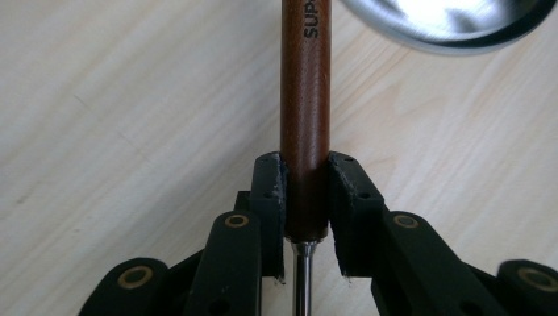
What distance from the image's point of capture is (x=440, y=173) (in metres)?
0.14

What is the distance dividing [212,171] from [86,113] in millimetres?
62

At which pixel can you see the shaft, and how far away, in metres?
(300,277), 0.091 metres

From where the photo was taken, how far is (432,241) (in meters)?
0.06

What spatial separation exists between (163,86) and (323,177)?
87 mm

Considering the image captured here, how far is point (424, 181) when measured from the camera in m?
0.14

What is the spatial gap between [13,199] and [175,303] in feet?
0.35

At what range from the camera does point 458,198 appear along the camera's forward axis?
0.14 meters

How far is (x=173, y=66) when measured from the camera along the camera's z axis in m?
0.13

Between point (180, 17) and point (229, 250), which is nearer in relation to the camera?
point (229, 250)

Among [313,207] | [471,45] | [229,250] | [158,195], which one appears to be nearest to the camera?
[229,250]

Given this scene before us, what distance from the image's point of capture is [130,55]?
132mm

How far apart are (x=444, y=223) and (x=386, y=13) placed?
0.351ft

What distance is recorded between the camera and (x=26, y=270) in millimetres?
118

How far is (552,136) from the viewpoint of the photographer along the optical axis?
0.15 metres

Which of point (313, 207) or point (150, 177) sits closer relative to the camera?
point (313, 207)

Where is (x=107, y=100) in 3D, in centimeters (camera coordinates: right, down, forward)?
(-7.8, -2.6, 12.8)

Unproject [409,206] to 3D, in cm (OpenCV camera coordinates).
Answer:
(6.2, 2.3, 13.6)
